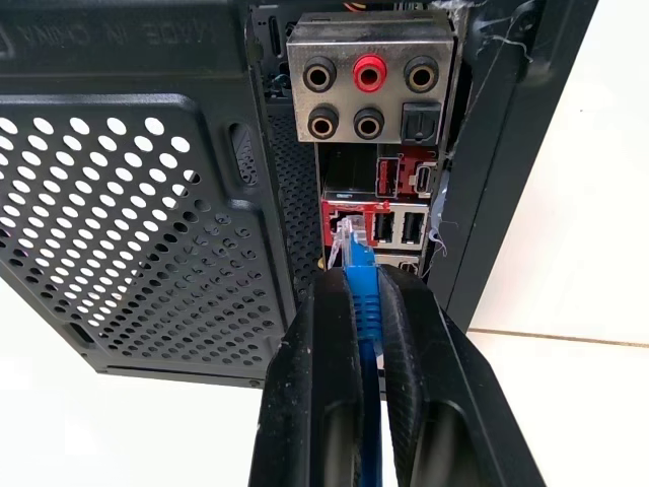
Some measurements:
closest to lens, the spot at <385, 335> or the spot at <239, 163>: spot at <385, 335>
the spot at <400, 62> distance from lens (cm): 9.2
spatial distance the spot at <38, 28> to the spot at <385, 335> (cm): 10.2
the spot at <233, 111> camera depth (cm): 10.0
